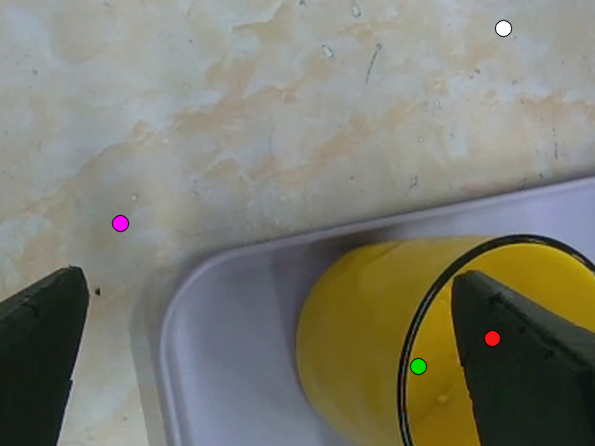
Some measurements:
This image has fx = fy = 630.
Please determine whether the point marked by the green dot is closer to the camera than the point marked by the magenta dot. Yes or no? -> no
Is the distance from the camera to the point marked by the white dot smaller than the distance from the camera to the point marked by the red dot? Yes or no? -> no
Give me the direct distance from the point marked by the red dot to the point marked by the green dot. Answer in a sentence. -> In the real scene, the point marked by the red dot and the point marked by the green dot are separated by 148 mm, point to point.
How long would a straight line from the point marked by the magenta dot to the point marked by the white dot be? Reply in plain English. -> Straight-line distance, the point marked by the magenta dot to the point marked by the white dot: 202 mm.
